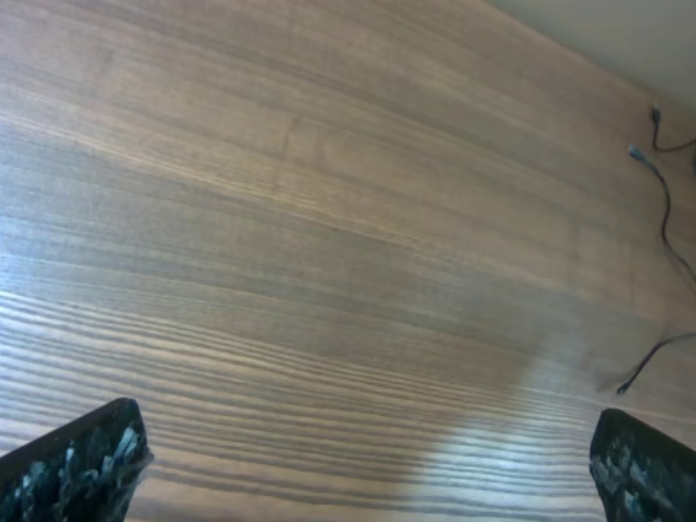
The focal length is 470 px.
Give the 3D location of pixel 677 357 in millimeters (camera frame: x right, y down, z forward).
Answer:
(438, 128, 593)

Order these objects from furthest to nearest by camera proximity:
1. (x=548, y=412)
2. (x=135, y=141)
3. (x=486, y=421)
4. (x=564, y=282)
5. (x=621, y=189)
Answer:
1. (x=621, y=189)
2. (x=564, y=282)
3. (x=548, y=412)
4. (x=486, y=421)
5. (x=135, y=141)

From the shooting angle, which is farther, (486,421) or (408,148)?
(408,148)

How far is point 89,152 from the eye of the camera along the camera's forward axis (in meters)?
0.389

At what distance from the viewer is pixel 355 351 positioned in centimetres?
43.0

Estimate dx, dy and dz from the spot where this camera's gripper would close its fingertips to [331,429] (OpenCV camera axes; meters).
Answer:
(-0.018, 0.111, 0.309)

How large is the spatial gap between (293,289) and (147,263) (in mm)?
121

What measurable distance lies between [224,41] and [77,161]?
18.1 cm

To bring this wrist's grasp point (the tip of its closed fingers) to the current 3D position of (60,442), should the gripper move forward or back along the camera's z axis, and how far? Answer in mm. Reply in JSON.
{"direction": "back", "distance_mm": 21}

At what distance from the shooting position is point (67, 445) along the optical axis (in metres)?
0.074

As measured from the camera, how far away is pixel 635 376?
555 mm

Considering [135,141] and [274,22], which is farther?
[274,22]

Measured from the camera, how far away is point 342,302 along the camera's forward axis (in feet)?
1.436

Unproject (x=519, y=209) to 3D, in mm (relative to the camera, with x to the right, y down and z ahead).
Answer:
(206, -62, 551)

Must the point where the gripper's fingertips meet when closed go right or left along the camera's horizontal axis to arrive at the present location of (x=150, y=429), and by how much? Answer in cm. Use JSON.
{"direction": "left", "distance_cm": 15.1}

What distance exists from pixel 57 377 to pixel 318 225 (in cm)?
23.7

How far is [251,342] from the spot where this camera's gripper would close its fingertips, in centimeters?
31.6

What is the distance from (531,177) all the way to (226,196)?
14.56 inches

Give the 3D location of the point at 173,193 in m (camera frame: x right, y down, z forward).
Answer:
(-0.147, -0.057, 0.405)

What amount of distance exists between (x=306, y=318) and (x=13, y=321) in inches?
8.43

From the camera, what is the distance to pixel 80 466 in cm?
7.7

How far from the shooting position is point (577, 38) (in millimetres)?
666

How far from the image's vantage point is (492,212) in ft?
1.752

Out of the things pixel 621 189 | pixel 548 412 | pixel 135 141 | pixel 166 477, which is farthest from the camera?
pixel 621 189

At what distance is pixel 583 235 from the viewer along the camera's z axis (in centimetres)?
58.1

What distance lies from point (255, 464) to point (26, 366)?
0.179m

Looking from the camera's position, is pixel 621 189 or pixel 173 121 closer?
pixel 173 121
